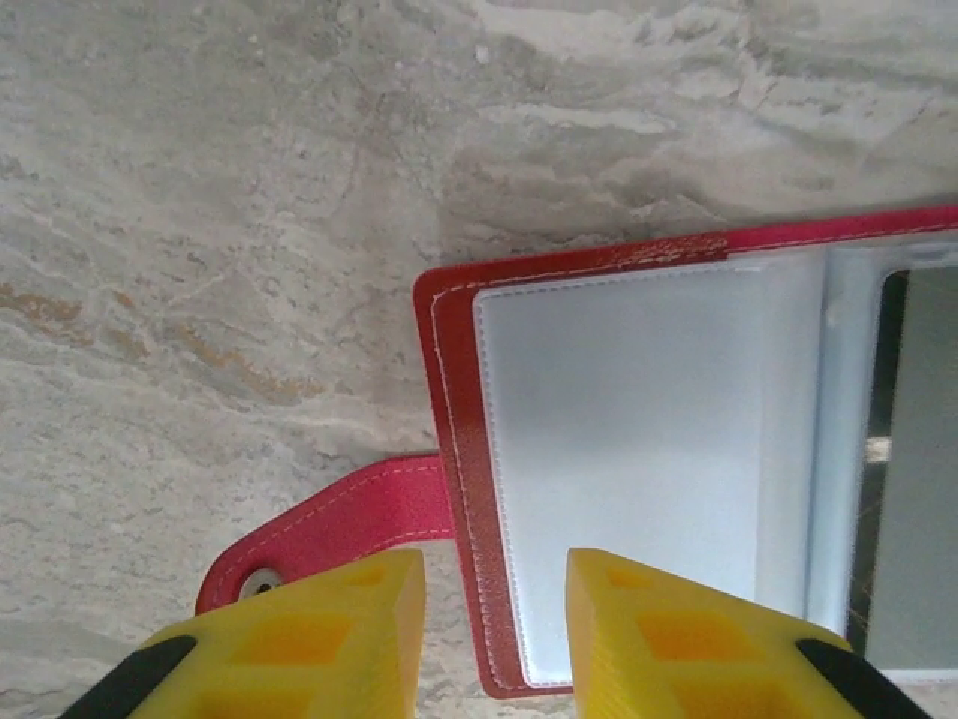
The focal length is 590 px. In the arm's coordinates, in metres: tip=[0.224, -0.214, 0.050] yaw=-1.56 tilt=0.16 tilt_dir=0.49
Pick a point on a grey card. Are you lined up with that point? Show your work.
Grey card: at (921, 465)
Where the gripper would land: (506, 482)
Error right in the image ~ 0.079 m
Error up in the image ~ 0.009 m
Image right, in the arm's axes = (cos(yaw), sin(yaw)) = (cos(-1.56), sin(-1.56)) = (0.011, -1.000)
Image up, in the arm's axes = (-sin(yaw), cos(yaw)) = (1.000, 0.011)
Move = error right * image right + error up * image up = 0.079 * (0.011, -1.000) + 0.009 * (1.000, 0.011) = (0.010, -0.079) m
Target = tip + move = (0.224, -0.214) + (0.010, -0.079) = (0.234, -0.293) m
Length of the move = sqrt(0.010**2 + (-0.079)**2) = 0.080 m
Lined up (within 0.02 m)? 0.080 >= 0.02, so no
